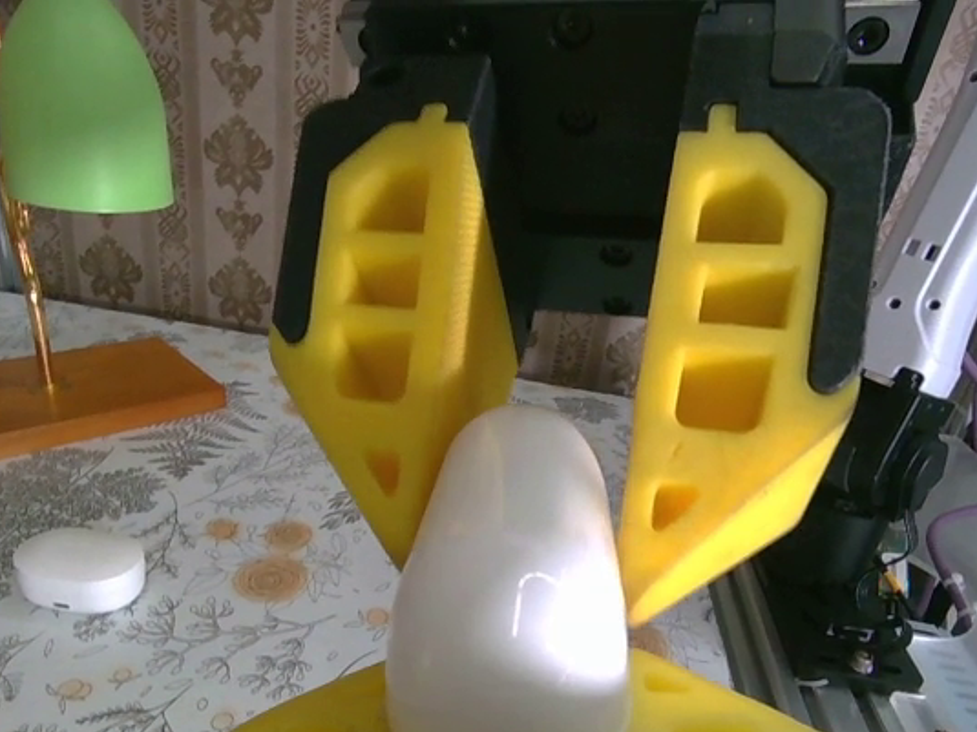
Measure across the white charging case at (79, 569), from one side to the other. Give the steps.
True size ≈ 4.3 cm
Edge pixels: (79, 528), (79, 612)
Size in the image = 612 − 528 = 84 px
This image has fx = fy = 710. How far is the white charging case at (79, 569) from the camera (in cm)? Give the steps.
Distance = focal length × true size ÷ size in the image = 710 × 4.3 ÷ 84 = 36.3 cm
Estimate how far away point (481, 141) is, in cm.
10.7
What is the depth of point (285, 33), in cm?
63.5
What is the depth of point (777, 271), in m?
0.087
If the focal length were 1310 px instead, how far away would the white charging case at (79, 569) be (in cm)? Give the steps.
Distance = focal length × true size ÷ size in the image = 1310 × 4.3 ÷ 84 = 67.1 cm
